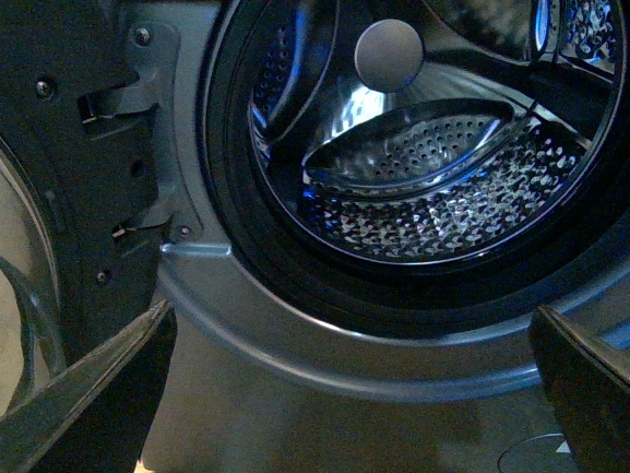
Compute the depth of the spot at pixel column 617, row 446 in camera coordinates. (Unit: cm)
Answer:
Roughly 7.4 cm from the viewpoint.
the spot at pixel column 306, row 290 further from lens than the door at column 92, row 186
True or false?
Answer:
True.
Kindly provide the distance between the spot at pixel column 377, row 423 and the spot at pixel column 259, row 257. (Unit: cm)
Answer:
Looks like 24.5 cm.
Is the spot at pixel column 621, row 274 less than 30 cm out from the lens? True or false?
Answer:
False.
